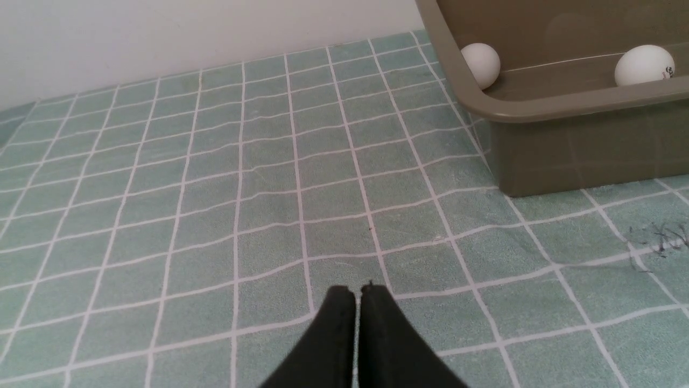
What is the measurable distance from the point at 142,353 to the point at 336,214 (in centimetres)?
14.9

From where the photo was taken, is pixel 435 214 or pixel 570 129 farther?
pixel 435 214

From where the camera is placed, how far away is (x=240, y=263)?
32.1 cm

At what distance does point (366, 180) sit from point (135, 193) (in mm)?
189

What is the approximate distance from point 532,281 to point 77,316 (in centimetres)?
27.7

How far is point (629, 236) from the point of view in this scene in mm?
295

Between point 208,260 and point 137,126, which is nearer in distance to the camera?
point 208,260

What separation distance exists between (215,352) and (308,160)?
17.7 cm

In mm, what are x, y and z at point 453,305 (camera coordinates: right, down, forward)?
(60, 59, 275)

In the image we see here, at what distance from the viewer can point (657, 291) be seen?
26.5 cm

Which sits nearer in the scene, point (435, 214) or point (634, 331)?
point (634, 331)

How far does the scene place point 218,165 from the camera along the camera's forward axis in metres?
0.411

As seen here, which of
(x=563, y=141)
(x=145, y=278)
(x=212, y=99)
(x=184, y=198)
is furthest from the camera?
(x=212, y=99)

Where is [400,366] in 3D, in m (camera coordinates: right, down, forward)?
(0.009, 0.027, 0.080)

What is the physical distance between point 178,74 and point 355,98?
22.5 cm

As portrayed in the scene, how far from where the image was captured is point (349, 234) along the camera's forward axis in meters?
0.328

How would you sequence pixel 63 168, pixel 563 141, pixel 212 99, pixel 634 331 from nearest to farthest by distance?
1. pixel 634 331
2. pixel 563 141
3. pixel 63 168
4. pixel 212 99

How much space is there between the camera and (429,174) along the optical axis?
1.193 feet

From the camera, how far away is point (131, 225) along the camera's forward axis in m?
0.366

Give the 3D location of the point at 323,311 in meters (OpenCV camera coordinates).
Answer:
(-0.005, 0.023, 0.099)

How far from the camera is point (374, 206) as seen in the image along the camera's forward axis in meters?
0.346

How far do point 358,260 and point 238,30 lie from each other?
0.348m

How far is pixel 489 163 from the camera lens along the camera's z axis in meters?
0.341
